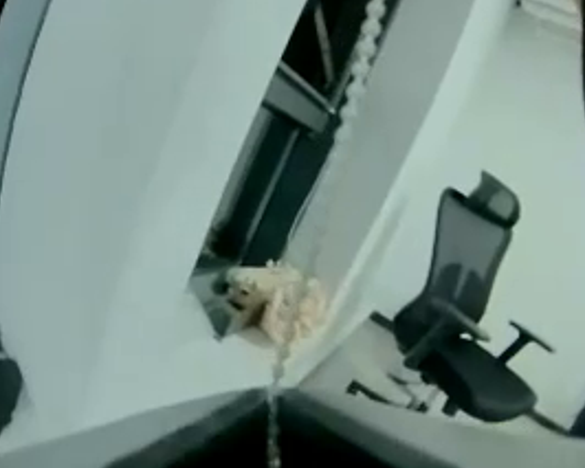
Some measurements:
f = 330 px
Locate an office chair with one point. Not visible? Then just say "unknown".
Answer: [478, 310]
